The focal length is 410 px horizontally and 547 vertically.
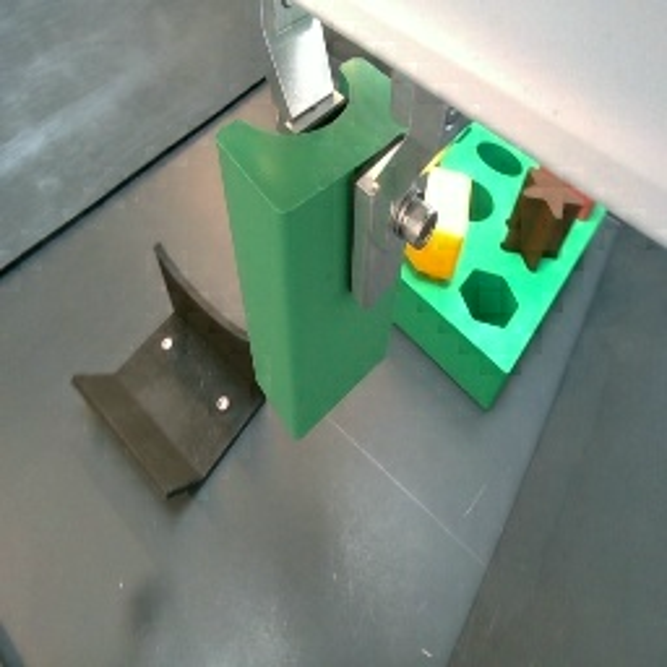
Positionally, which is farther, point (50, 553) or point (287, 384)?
point (50, 553)

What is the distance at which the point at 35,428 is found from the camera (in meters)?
0.35

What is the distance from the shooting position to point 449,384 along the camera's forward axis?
1.257ft

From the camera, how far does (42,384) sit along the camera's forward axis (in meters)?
0.37

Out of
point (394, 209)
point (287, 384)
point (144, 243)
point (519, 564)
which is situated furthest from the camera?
point (144, 243)

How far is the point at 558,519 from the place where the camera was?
293 millimetres

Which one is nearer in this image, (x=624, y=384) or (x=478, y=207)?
(x=624, y=384)

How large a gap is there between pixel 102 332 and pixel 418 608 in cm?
33.9

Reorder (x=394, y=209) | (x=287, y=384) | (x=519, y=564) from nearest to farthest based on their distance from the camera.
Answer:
(x=394, y=209) < (x=287, y=384) < (x=519, y=564)

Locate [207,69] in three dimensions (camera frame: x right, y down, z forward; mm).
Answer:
(-162, -272, 552)

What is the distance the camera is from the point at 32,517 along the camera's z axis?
31.6 centimetres

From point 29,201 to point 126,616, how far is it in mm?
344

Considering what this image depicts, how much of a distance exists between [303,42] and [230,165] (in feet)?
0.12

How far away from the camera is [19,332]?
15.45 inches

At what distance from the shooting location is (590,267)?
0.46 meters

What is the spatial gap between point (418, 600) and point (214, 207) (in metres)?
0.38

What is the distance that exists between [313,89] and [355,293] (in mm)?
54

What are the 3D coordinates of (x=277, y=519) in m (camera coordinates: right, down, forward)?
(-0.038, 0.111, 0.322)

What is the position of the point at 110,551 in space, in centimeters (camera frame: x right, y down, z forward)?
(-16.4, 12.4, 30.7)

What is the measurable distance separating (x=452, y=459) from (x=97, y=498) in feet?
0.96

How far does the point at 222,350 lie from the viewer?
0.36 metres

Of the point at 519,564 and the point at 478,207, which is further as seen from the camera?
the point at 478,207

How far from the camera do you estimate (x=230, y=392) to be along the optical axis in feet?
1.19
